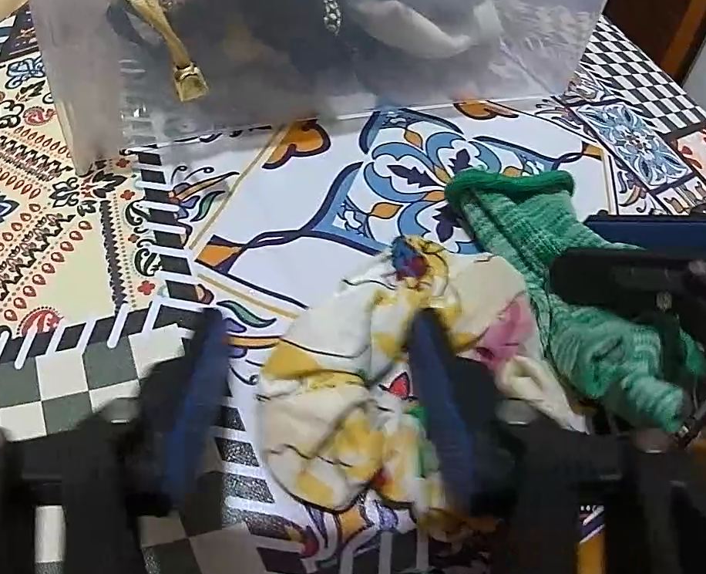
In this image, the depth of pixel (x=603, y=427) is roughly 131 mm.
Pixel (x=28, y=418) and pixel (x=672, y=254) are 182 mm apart.
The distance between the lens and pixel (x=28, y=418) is 105 mm.
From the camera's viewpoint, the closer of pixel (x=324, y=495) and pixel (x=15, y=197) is pixel (x=324, y=495).
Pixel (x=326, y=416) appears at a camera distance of 105 mm.
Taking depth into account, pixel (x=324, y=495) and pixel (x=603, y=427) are 89 mm apart.
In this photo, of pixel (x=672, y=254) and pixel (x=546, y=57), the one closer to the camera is pixel (x=672, y=254).
